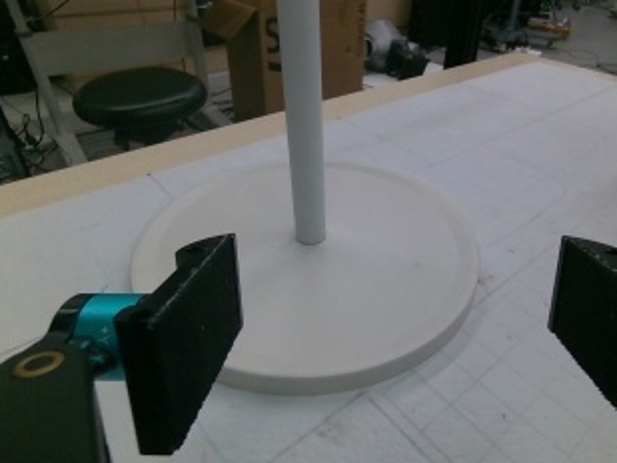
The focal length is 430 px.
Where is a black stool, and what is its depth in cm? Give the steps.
Pixel: (136, 102)
Edge pixels: (82, 118), (205, 93)
Size in pixels = √((205 − 82)² + (118 − 93)²) = 126 px
Real size ≈ 28.7 cm
Distance = focal length × real size / size in pixels = 430 × 28.7 / 126 = 97.9 cm
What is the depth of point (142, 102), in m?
0.996
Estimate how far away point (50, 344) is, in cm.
6.6
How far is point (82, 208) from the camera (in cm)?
31.0
